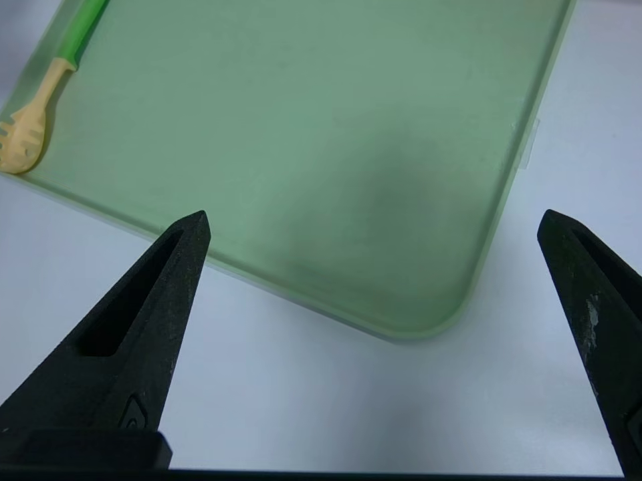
**Question:** As seen in the photo, which lies farther from the camera: the surface at column 337, row 289 or the surface at column 227, row 62?
**Answer:** surface at column 227, row 62

**Question:** Does the gap between the lens and the surface at column 193, row 237 exceed 5 centimetres?
**Answer:** Yes.

**Question:** How far back from the lens is the surface at column 602, row 218 in centimeters? A rough figure will do. Number only.
**Answer:** 21

**Question:** Does the gap between the lens and the surface at column 199, row 312 exceed 12 centimetres?
**Answer:** Yes.

**Question:** Calculate the distance from the surface at column 38, row 183 to the surface at column 199, row 312. Measure in centimeters. A rough figure will do. Number only.
**Answer:** 18

**Question:** Give the depth of the surface at column 443, row 171 relative to the camera. Measure in centimeters. A rough figure will do. Number only.
**Answer:** 24

**Question:** How far away does the surface at column 38, row 183 sit from the point where this was shot in centimeters? A rough figure will do. Number only.
**Answer:** 33

